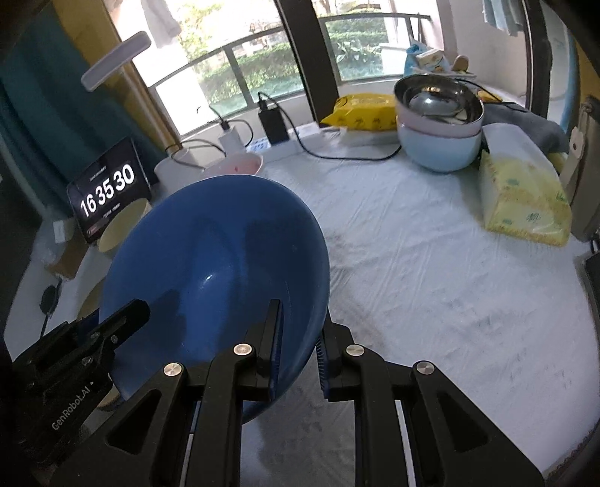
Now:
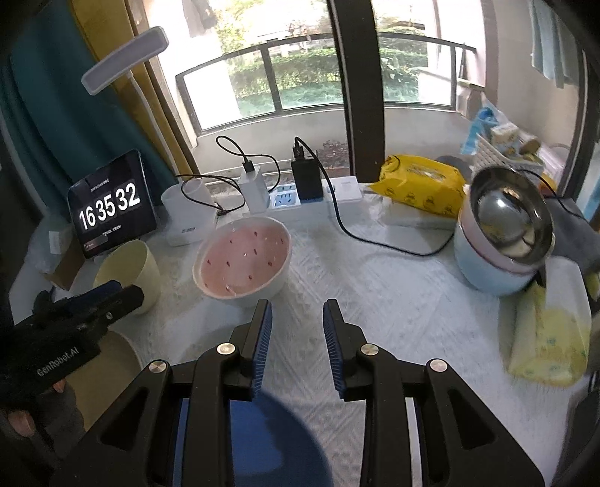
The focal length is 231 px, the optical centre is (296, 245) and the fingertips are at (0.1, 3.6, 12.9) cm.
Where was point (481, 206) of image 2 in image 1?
[412, 103]
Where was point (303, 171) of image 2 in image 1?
[270, 120]
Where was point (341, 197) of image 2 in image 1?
[304, 135]
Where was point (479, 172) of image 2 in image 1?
[402, 81]
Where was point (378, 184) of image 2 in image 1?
[330, 117]
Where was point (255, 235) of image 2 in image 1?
[236, 171]
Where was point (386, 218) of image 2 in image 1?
[343, 141]
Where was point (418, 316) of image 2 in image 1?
[381, 197]
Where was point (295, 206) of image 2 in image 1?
[267, 149]
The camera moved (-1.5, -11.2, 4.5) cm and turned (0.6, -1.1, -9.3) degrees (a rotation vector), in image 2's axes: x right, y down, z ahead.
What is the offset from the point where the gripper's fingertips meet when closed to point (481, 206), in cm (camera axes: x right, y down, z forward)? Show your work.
In image 1: (412, 103)
Lens distortion: too large to triangulate
Estimated depth ≈ 18.3 cm
Right of the camera ≈ 19.4 cm
Down from the camera ≈ -4.1 cm
Offset = (right, down, depth) − fingertips = (19.4, -4.1, 18.3) − (0.1, 3.6, 12.9) = (19.3, -7.7, 5.4) cm
Would the fingertips close on that exact spot? no
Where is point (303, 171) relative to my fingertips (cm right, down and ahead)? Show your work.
In image 1: (270, 120)
Lens distortion: too large to triangulate
Estimated depth ≈ 30.4 cm
Right of the camera ≈ 1.0 cm
Down from the camera ≈ -10.1 cm
Offset = (right, down, depth) − fingertips = (1.0, -10.1, 30.4) − (0.1, 3.6, 12.9) = (0.9, -13.7, 17.5) cm
Would the fingertips close on that exact spot? no
